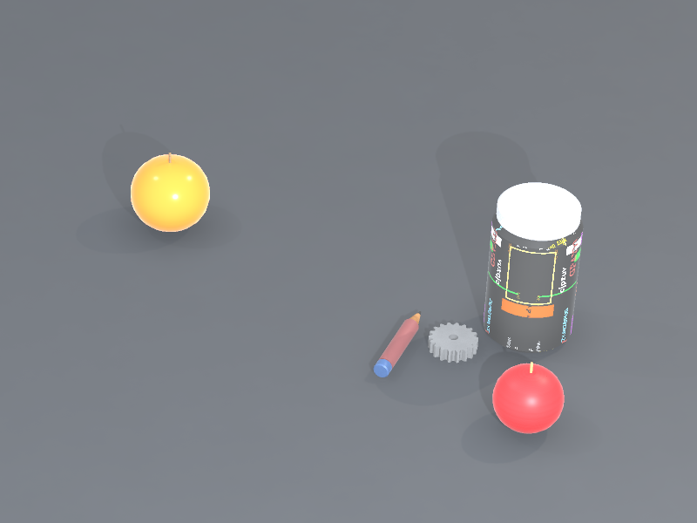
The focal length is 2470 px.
Say the depth of the jar at [533, 268]. Report lengths in cm. Just the number.
218
Could you estimate how far the marker at [397, 346] is from the camera? Report lengths in cm. Just the number.
222
Could you estimate how far the gear at [453, 343] is from the camera? Report lengths in cm. Just the number.
223
How far back from the lens is the spot at [536, 203]? Report lengths in cm. Just the number.
219
